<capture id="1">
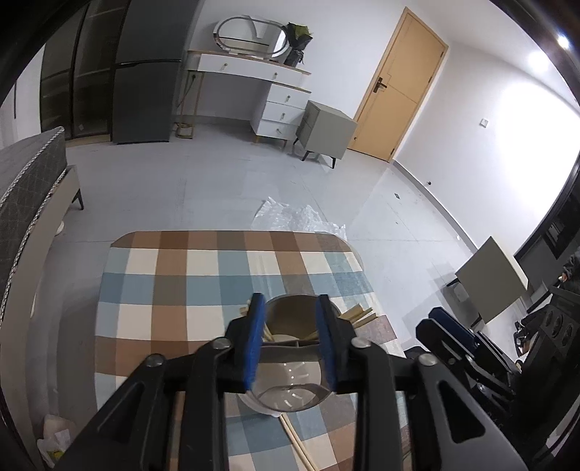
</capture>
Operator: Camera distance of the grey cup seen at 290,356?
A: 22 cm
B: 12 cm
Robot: A
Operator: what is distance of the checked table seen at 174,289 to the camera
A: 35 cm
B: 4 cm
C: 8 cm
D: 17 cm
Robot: A
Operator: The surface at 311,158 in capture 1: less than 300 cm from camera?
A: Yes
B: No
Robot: A
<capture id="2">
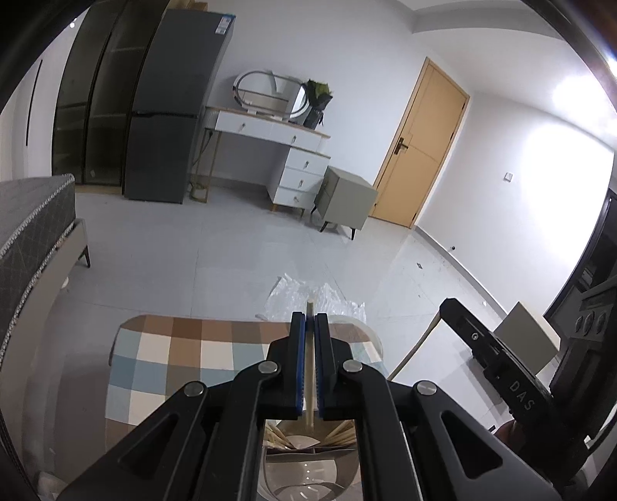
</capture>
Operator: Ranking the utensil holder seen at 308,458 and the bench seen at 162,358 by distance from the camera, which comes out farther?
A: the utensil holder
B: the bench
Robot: B
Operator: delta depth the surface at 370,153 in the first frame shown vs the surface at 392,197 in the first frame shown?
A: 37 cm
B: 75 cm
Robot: B
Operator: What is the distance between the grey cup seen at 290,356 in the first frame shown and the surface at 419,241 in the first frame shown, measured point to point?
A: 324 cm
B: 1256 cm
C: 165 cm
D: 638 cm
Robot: C
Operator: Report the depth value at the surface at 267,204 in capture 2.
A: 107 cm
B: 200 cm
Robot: B
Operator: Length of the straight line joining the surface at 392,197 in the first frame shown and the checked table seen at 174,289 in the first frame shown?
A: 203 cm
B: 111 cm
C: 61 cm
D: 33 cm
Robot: A
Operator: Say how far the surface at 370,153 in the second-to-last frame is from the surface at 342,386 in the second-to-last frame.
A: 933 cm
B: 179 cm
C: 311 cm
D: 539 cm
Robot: C
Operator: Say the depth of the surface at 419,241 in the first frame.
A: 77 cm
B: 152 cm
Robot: B
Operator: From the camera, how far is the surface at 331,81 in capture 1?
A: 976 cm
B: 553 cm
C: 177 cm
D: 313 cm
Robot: C
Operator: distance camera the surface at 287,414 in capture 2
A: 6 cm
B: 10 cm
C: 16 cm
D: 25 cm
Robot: A
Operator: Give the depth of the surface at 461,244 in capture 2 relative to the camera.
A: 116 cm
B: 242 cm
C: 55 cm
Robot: B
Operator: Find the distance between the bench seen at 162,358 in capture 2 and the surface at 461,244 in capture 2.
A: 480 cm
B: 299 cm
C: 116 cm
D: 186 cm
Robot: B
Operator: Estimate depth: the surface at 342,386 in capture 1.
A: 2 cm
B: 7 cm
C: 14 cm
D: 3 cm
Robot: B
